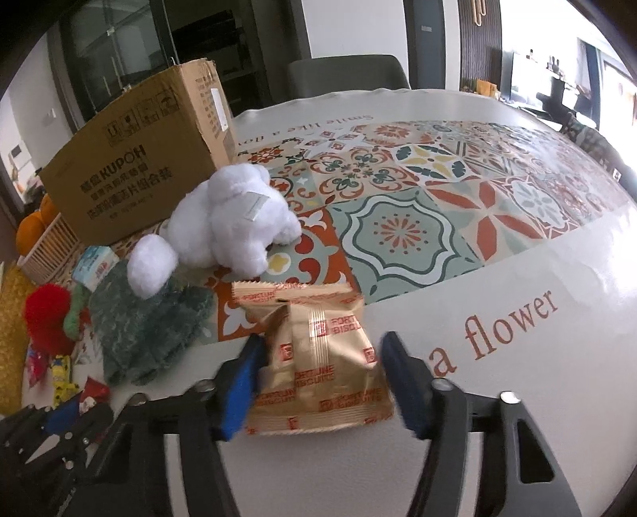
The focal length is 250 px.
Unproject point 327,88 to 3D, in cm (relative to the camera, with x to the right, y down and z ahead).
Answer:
(1.4, -51.4, 54.0)

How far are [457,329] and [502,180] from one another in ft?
0.664

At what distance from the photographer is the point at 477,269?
0.144m

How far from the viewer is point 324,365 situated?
9.7cm

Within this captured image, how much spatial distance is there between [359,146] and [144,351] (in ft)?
0.982

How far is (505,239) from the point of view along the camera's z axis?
0.510ft

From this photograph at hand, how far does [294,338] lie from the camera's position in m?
0.098

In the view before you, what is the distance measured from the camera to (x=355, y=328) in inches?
4.21

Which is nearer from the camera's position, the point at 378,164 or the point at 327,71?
the point at 378,164

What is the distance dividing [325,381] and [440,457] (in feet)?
0.197

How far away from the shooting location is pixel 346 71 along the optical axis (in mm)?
527

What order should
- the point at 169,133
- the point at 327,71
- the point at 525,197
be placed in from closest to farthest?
the point at 169,133
the point at 525,197
the point at 327,71

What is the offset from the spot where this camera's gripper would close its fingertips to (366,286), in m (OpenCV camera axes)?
(0.026, -0.029, 0.020)

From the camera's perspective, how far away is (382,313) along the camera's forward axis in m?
0.136

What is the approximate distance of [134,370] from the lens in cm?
10.8

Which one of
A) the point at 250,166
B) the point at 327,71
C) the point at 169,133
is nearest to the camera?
the point at 250,166

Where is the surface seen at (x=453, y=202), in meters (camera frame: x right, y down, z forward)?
(0.115, -0.063, 0.188)

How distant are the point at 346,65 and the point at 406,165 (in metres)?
0.570

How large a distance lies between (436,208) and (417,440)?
0.561ft

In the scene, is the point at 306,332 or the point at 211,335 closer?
the point at 306,332

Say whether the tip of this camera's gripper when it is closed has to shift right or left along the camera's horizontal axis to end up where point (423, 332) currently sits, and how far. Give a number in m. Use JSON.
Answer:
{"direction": "right", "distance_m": 0.055}

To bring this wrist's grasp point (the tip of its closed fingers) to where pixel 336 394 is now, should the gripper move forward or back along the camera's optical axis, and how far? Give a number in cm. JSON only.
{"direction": "back", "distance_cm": 3.3}

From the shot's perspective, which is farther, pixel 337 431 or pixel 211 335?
pixel 211 335

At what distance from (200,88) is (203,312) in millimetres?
210

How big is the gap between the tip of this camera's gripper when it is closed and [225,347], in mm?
60

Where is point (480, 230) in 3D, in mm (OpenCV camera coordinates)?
(126, -34, 164)

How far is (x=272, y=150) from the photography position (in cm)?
29.7
